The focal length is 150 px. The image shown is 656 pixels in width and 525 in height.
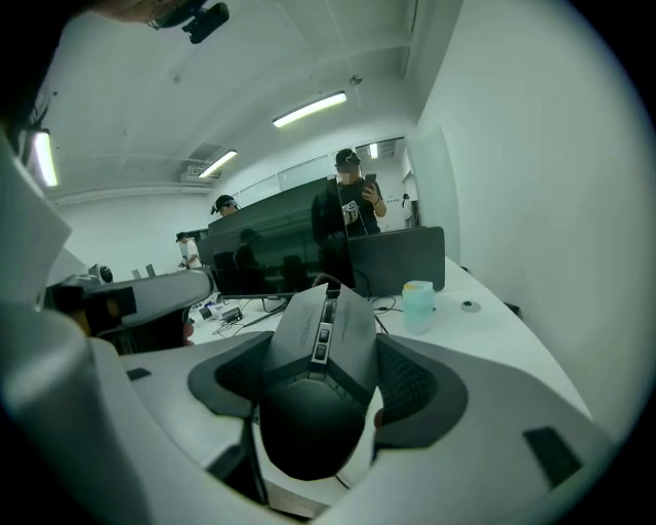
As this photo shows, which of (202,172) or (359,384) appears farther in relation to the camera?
(202,172)

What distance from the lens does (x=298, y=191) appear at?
0.453 m

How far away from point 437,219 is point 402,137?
5.173 ft

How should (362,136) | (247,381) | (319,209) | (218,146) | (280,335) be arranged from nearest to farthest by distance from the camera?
(247,381) → (280,335) → (319,209) → (362,136) → (218,146)

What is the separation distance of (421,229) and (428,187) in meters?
2.421

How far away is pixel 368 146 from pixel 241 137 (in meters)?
2.949

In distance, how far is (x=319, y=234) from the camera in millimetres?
459

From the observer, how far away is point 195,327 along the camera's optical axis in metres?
0.610

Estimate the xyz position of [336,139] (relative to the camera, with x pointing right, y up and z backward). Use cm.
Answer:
(15.5, 223.0, -243.9)

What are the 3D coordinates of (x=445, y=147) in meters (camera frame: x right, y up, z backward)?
(1.422, 1.378, -1.359)

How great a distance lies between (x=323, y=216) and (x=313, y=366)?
411 mm

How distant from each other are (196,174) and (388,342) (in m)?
4.809

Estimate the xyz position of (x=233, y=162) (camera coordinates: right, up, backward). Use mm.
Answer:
(-2353, 2425, -3101)

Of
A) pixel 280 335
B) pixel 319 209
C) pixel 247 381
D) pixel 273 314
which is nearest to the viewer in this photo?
pixel 247 381

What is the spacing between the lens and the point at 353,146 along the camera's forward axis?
7.913ft

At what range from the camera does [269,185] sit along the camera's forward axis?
311.9 cm

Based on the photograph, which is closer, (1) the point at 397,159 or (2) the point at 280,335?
(2) the point at 280,335

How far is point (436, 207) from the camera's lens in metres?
2.103

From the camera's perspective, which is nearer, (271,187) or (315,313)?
(315,313)

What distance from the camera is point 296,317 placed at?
105mm

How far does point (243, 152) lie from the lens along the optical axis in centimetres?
293.7

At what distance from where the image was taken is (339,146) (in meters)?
2.467

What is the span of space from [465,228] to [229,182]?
4862mm
